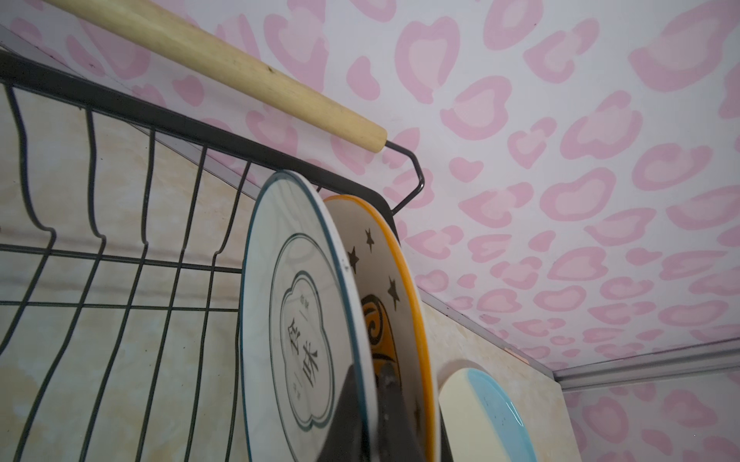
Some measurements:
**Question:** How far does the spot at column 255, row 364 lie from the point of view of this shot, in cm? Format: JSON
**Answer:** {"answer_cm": 21.1}

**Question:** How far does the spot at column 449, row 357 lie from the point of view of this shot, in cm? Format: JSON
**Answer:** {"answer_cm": 39.7}

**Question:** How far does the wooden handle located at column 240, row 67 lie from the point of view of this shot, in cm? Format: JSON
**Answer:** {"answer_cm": 13.4}

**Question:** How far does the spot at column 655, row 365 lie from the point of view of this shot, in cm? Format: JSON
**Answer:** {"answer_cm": 46.2}

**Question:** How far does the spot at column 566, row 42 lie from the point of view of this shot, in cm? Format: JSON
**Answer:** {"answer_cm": 21.6}

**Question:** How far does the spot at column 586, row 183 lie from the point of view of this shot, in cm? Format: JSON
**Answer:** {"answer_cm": 28.9}

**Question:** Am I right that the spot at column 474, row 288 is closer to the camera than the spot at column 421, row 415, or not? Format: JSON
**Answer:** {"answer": false}

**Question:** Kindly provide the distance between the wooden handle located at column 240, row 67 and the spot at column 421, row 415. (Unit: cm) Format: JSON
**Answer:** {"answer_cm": 16.6}

